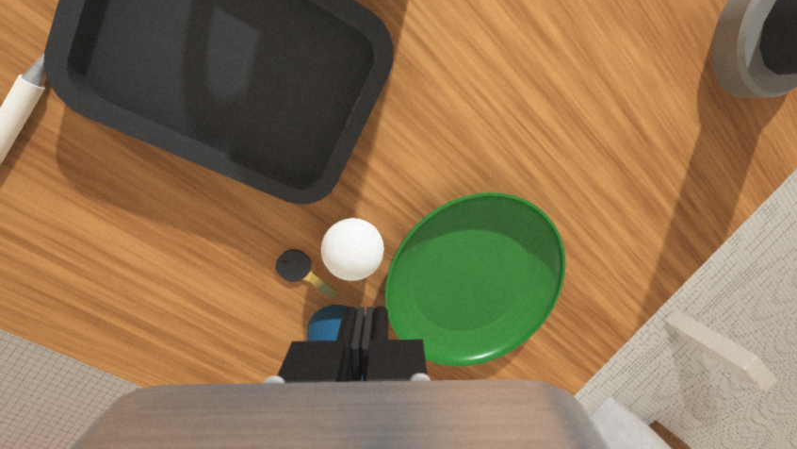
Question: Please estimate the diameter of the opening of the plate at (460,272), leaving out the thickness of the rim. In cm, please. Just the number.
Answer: 13.8

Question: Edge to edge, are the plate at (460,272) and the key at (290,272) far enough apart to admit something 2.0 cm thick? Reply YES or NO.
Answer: YES

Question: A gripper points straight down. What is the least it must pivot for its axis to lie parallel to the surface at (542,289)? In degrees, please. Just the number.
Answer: 64

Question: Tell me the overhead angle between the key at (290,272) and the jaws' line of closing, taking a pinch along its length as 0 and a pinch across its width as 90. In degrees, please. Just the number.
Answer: 47

